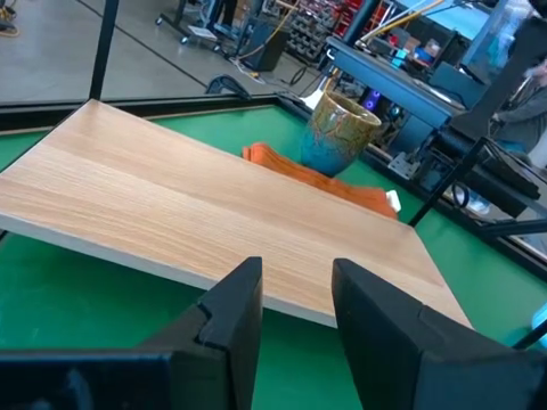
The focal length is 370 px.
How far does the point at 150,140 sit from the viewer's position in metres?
0.378

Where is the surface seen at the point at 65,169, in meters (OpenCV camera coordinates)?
(-0.165, -0.028, 0.288)

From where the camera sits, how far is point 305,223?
0.385m

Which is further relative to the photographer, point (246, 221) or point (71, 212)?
point (246, 221)

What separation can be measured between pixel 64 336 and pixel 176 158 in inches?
7.62

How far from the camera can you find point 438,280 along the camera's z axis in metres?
0.408

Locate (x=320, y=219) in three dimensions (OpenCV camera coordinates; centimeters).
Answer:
(5.1, 1.6, 40.7)

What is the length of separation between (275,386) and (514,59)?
0.708 m

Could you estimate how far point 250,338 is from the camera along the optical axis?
0.254ft

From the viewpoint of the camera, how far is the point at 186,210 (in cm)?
31.4

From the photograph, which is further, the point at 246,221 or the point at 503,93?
the point at 503,93

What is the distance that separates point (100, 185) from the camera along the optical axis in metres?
0.291

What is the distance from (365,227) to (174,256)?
9.80 inches

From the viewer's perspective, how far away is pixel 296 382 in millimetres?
285

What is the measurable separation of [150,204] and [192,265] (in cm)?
6.8

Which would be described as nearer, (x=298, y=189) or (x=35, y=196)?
(x=35, y=196)

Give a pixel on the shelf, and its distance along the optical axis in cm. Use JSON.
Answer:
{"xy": [206, 216], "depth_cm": 31.9}

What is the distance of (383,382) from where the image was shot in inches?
2.82
